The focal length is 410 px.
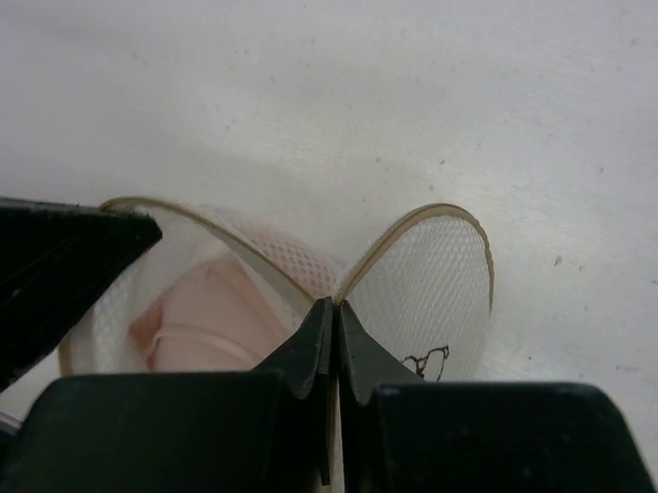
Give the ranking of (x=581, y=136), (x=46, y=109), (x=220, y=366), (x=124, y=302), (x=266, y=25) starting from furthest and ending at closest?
(x=46, y=109) > (x=266, y=25) > (x=581, y=136) > (x=220, y=366) > (x=124, y=302)

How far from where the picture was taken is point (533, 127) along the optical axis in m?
0.269

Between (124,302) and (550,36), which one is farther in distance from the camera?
(550,36)

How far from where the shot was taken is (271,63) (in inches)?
11.81

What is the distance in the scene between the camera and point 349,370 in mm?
83

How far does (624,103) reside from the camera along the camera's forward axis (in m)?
0.260

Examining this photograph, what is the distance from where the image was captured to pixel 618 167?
0.260 metres

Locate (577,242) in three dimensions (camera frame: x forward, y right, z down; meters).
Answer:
(0.265, 0.158, -0.007)

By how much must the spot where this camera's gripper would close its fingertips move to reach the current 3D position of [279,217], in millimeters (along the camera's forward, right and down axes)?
(149, -41, -44)

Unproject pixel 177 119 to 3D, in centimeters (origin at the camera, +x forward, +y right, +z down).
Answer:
(31.3, -12.5, -10.4)

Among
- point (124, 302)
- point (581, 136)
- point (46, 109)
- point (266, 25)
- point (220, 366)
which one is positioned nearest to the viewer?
point (124, 302)

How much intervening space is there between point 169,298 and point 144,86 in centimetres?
18.8

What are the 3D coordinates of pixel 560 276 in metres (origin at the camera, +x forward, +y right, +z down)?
(0.267, 0.148, 0.016)

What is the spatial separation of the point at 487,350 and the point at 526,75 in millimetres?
188

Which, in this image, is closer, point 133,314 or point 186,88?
point 133,314

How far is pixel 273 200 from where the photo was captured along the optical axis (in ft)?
0.984

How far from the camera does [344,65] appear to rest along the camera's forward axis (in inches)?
11.45

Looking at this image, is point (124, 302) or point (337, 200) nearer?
point (124, 302)

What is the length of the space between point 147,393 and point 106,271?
15.5 centimetres

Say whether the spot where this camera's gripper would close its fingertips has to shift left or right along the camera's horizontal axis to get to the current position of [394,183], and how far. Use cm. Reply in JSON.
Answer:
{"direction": "right", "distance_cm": 4.1}

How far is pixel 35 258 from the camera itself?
0.142 meters

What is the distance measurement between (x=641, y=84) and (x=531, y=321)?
0.554 feet

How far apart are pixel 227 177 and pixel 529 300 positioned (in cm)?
23.3

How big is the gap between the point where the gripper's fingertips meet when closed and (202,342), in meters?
0.126

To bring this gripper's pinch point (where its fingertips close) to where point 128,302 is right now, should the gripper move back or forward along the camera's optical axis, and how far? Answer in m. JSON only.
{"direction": "forward", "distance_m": 0.053}

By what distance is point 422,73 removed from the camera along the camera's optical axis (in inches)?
11.08

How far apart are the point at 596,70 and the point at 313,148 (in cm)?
19.6
